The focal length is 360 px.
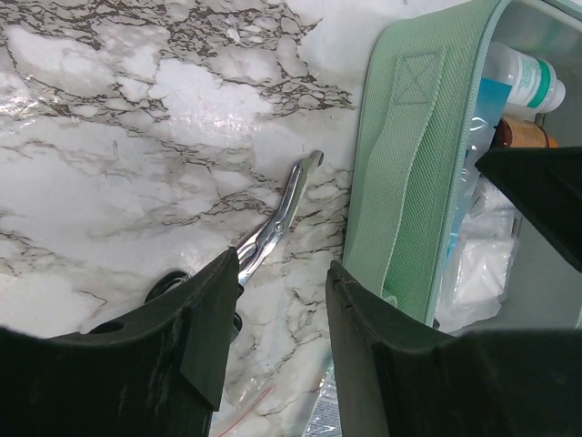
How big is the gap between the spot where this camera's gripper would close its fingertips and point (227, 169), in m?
0.083

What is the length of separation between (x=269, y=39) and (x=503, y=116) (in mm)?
181

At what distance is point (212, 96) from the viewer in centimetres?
19.3

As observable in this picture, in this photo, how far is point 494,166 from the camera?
0.665ft

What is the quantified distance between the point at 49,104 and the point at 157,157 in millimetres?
51

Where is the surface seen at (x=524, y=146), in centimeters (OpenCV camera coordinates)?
(17.2, -5.7, 26.2)

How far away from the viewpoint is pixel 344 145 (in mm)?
244

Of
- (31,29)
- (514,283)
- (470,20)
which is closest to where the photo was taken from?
(31,29)

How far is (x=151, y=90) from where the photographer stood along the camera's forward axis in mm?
177

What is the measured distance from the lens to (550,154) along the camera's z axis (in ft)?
0.602

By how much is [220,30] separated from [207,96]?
0.113ft

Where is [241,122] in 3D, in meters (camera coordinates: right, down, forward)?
(-0.030, -0.058, 0.204)

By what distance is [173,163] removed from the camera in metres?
0.191

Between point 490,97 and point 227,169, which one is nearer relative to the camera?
point 227,169

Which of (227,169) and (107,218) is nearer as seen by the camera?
(107,218)

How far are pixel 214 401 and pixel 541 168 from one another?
193mm

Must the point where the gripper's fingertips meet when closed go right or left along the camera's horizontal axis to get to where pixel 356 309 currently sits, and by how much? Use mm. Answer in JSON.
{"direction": "right", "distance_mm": 23}

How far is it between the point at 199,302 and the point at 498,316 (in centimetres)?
37.5

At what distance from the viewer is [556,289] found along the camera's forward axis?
1.154 ft

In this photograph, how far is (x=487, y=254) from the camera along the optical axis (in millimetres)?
321

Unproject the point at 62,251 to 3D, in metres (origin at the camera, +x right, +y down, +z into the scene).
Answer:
(-0.114, 0.014, 0.174)

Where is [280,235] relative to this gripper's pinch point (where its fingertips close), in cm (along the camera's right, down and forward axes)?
(-0.2, -1.1, 8.3)

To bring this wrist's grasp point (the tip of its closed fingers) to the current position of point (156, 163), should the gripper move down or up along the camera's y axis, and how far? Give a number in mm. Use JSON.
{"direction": "up", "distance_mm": 50}

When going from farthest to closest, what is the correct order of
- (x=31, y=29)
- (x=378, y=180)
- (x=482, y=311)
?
(x=482, y=311) → (x=378, y=180) → (x=31, y=29)

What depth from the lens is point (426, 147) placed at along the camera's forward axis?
0.191 m

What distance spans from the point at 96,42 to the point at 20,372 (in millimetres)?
170

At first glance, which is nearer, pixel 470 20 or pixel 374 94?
pixel 470 20
